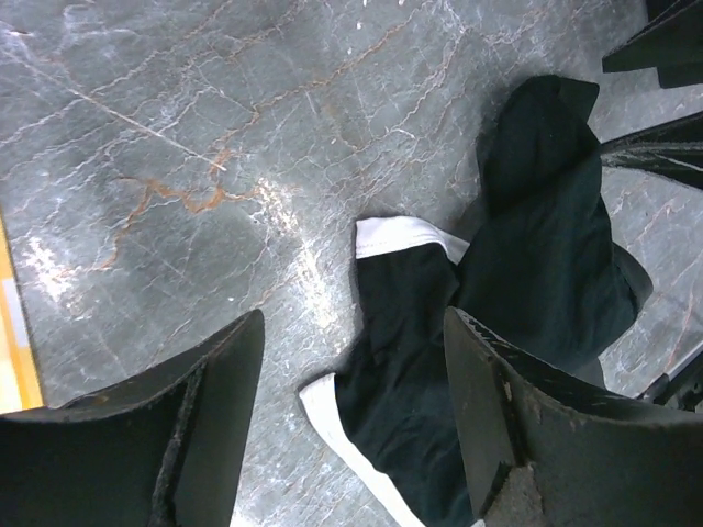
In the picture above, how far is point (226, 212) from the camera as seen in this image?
186mm

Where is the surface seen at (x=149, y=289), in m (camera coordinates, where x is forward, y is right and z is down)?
(0.178, -0.086, 0.010)

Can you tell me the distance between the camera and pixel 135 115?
163mm

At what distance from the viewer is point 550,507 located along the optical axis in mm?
70

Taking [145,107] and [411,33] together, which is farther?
[411,33]

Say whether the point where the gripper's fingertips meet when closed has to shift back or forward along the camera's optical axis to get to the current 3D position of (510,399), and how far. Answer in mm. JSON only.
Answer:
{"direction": "back", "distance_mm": 66}

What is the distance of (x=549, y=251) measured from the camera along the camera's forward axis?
0.684ft

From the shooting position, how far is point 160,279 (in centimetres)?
17.9

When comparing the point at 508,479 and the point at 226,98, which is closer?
the point at 508,479

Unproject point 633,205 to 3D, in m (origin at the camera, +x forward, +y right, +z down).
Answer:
(0.318, 0.206, -0.044)

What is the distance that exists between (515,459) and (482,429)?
2.1 centimetres

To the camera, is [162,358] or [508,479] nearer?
[508,479]

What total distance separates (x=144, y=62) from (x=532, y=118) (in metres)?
0.181

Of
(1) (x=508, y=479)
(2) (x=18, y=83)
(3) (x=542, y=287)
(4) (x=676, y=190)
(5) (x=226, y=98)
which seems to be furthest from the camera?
(4) (x=676, y=190)

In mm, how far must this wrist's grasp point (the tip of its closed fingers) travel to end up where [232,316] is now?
73

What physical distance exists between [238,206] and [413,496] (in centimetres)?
19.2

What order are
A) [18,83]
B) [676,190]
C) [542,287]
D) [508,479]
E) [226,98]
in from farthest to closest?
[676,190] → [542,287] → [226,98] → [18,83] → [508,479]

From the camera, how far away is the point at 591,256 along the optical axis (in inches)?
8.67

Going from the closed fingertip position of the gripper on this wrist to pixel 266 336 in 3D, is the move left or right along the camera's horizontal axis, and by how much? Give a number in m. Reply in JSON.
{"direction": "left", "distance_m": 0.042}

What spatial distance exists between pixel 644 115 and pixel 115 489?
368mm

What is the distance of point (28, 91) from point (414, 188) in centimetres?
16.6

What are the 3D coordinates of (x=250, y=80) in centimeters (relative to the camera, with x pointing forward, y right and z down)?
(18.0, -4.5, -7.8)

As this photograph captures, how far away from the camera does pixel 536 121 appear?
22.1 centimetres

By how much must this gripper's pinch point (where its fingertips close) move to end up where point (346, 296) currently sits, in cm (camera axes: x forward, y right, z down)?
(7.2, -0.4, -0.2)

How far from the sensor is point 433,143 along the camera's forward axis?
0.745 feet

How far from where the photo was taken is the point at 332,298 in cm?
21.8
